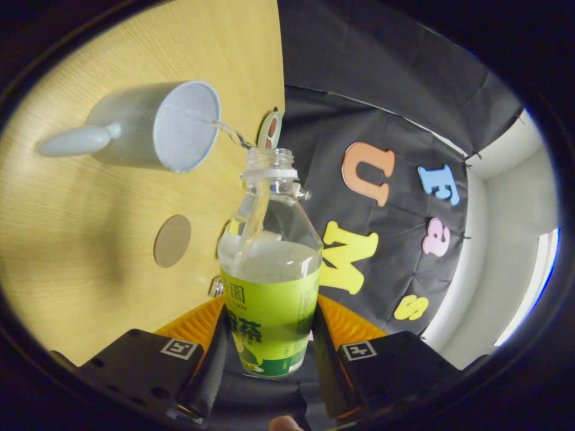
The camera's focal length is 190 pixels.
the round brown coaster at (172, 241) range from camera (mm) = 335
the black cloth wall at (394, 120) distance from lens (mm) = 861
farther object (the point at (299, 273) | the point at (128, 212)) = point at (128, 212)
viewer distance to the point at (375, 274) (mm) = 862
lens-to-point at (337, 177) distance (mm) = 846
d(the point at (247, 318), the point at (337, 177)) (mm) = 833
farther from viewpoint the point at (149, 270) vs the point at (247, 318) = point at (149, 270)
